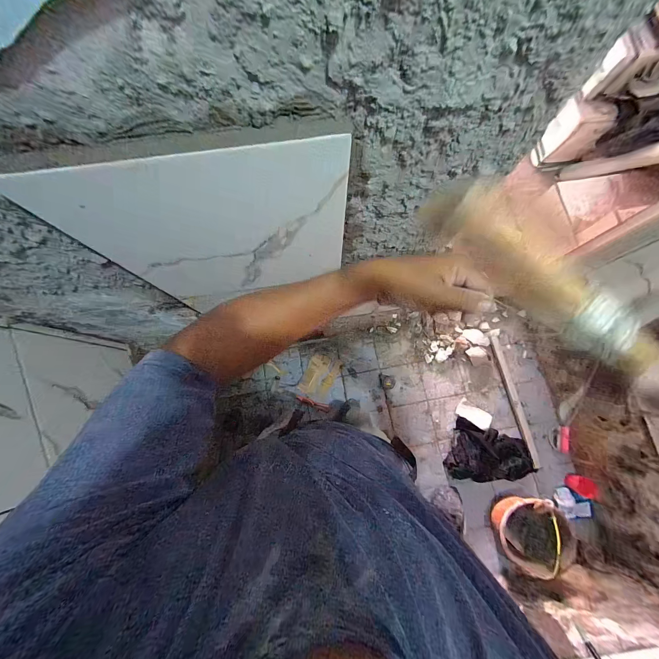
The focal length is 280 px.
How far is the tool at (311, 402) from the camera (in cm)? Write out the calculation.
Edge pixels: (296, 397), (329, 409)
Real size across the view ≈ 18.1 cm
Size in pixels = √((329 − 296)² + (409 − 397)²) = 35 px
Distance from the camera = focal length × real size / size in pixels = 280 × 18.1 / 35 = 144.8 cm
